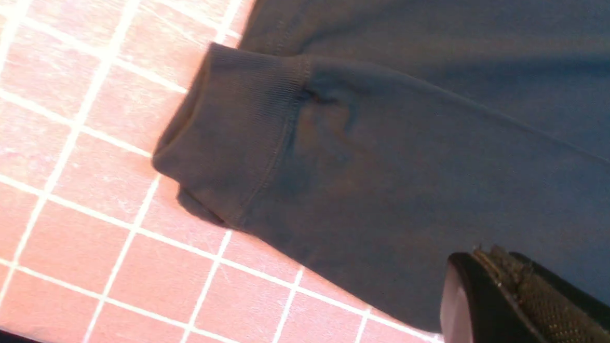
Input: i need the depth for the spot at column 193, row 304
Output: 0.262m
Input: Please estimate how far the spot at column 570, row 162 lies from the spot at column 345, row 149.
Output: 0.146m
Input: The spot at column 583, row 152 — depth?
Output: 0.298m
